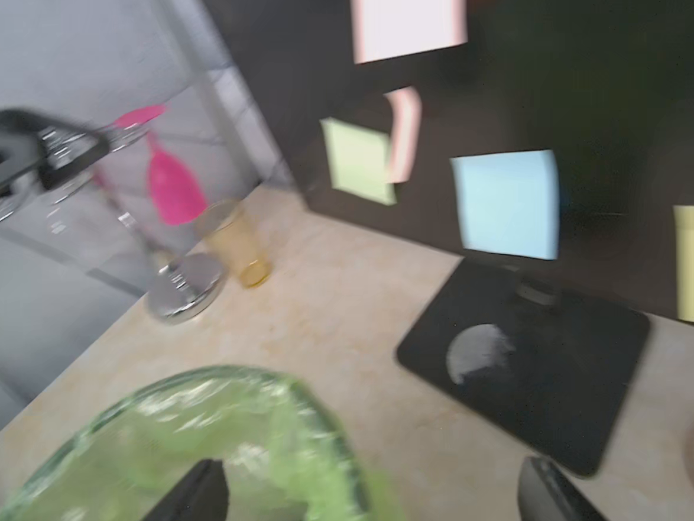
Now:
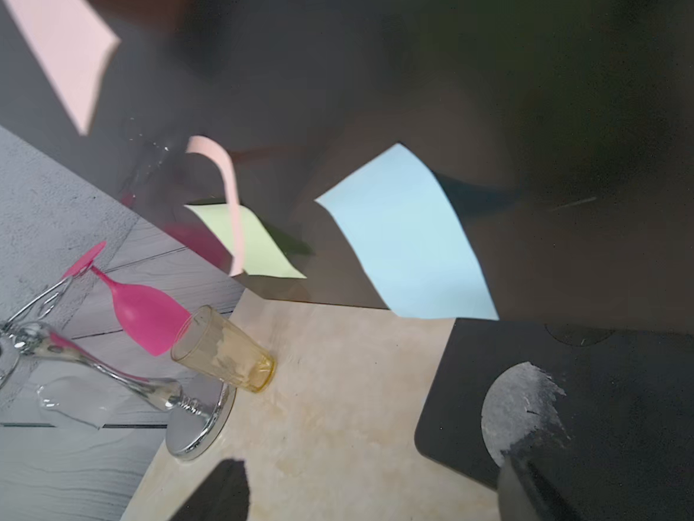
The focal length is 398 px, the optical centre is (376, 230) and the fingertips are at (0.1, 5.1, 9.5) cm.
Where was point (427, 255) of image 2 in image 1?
[517, 212]
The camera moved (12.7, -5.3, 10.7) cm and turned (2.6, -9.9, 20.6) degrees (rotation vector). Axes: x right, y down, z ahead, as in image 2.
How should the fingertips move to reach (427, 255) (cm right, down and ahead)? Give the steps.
In image 1: (517, 212)
Lens distortion: small
With the camera's turn undone = (517, 212) rotated by (-2.6, 9.9, -20.6) degrees = (584, 164)
Disparity in x = 584 - 427 = 157 px
Pixels from centre = 584 - 376 = 208 px
Depth = (focal length · move right - pixels from centre · move ahead) / disparity = (398 · 12.7 - 208 · 10.7) / 157 = (5054.6 - 2225.6) / 157 = 2829 / 157 = 18.0 cm
Right of the camera = (x - centre x) · depth / focal length = (427 - 376) · 18.0 / 398 = 2.3 cm
Down from the camera = (y - centre y) · depth / focal length = (255 - 230) · 18.0 / 398 = 1.1 cm
From the fingertips = (right, down, depth) - fingertips = (2.3, 1.1, 18.0) - (0.1, 5.1, 9.5) = (2.2, -4.0, 8.5) cm
Between the fingers? no
